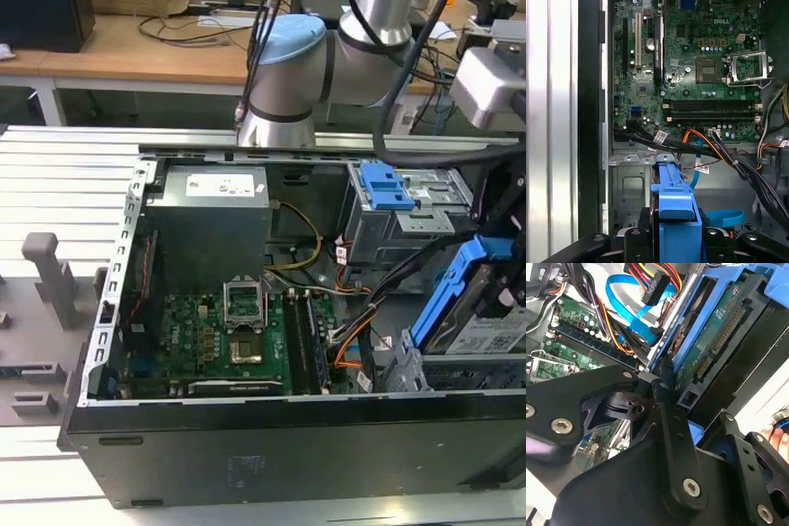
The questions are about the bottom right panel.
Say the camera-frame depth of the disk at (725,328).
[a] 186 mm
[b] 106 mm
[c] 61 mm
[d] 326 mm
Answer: [b] 106 mm
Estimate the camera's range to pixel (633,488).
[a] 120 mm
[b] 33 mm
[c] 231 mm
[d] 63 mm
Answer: [d] 63 mm
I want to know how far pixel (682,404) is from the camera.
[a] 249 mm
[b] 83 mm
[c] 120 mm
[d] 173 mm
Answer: [c] 120 mm
